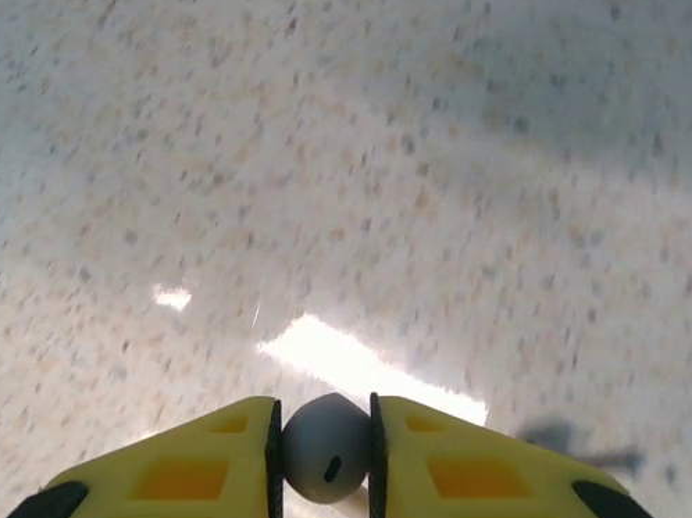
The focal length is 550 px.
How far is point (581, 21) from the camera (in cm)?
12.4
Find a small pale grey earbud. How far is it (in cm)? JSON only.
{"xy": [325, 446], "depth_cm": 8.4}
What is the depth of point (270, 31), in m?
0.149
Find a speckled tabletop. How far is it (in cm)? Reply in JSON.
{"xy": [288, 92], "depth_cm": 15.1}
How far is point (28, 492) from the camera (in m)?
0.236
